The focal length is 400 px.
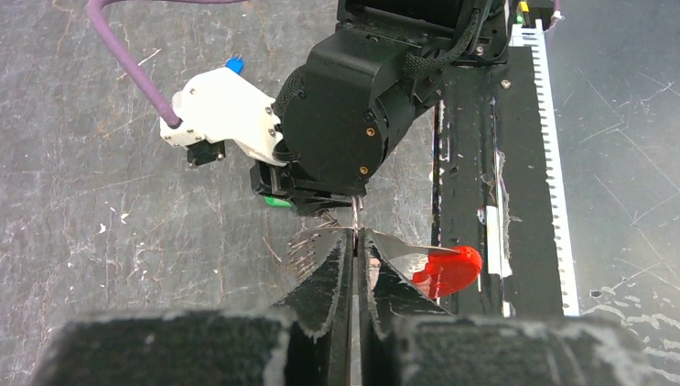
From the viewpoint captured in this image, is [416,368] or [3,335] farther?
[3,335]

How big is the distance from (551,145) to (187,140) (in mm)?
365

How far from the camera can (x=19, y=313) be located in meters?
0.41

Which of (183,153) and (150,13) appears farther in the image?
(150,13)

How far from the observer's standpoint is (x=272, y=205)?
1.394ft

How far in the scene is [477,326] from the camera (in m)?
0.03

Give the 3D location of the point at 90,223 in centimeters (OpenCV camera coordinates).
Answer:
(-27.0, 3.3, 44.0)

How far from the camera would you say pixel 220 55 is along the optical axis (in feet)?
1.72

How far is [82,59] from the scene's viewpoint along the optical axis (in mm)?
548

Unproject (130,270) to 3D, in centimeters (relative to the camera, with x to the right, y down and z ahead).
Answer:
(-21.3, 7.8, 41.2)

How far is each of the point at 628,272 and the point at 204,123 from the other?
386 mm

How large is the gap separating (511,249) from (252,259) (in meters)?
0.26

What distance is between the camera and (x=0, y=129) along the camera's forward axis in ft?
1.67

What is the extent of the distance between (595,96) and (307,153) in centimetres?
39.6

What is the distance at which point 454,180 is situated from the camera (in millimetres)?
414

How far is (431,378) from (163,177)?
1.552 ft

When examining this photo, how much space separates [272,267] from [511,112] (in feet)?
1.02

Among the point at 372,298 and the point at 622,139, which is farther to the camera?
the point at 622,139

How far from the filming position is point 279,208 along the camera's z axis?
1.389 ft

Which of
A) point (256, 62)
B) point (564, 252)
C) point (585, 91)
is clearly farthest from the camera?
point (256, 62)

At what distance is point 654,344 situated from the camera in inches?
12.86

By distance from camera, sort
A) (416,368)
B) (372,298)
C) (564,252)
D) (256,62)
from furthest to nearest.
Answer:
(256,62), (564,252), (372,298), (416,368)

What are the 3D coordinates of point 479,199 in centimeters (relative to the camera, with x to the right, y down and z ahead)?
(14.4, 0.7, 40.1)
